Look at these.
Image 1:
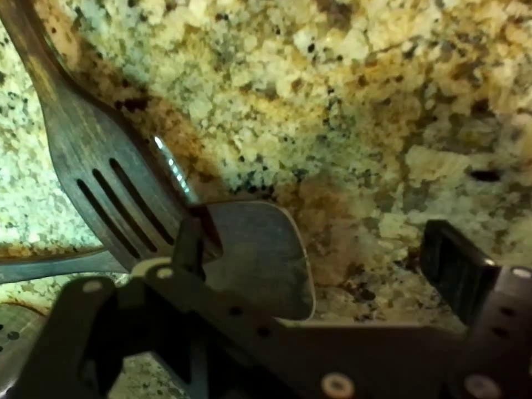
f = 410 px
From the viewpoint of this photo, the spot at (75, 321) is 9.0 cm away.
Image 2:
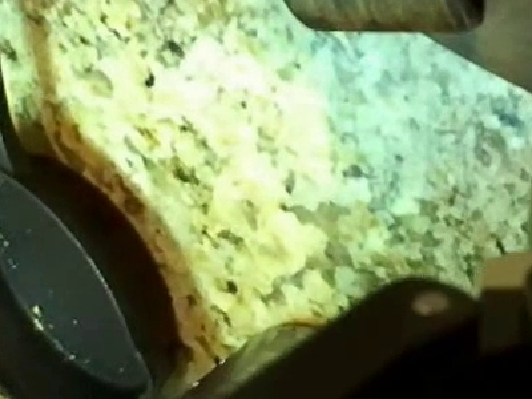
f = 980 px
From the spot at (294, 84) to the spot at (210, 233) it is 9.7 cm.
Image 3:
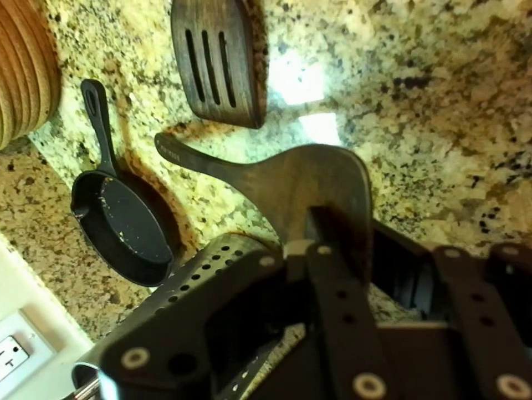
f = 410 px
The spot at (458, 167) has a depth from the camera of 27.0 cm.
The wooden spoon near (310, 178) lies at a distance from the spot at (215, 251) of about 22.7 cm.
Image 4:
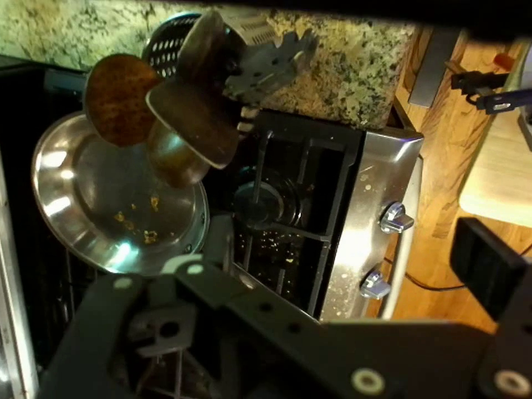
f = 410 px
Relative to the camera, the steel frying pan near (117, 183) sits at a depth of 67.4 cm.
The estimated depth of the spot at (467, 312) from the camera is 153.1 cm.
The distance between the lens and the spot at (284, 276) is 71.2 cm.
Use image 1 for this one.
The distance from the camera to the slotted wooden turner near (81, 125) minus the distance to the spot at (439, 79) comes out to 3.3 cm.
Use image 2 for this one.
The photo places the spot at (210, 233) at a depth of 41.4 cm.
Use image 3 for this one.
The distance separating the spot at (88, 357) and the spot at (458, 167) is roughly 27.0 cm.
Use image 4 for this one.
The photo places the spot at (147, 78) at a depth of 38.8 cm.
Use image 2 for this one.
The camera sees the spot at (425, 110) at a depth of 30.6 cm.
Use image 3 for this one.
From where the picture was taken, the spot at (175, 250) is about 45.9 cm away.
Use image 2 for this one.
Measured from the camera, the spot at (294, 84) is 34.0 cm away.
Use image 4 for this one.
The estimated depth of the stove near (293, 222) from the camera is 66.7 cm.
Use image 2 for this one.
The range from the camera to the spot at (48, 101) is 45.0 cm.
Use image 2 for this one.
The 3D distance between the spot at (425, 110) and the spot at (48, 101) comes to 20.3 cm.
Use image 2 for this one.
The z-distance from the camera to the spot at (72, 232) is 42.0 cm.
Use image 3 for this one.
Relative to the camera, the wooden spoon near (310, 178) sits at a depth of 17.8 cm.
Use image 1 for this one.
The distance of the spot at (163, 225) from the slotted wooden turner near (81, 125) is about 6.9 cm.
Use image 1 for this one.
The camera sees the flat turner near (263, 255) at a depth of 21.2 cm.
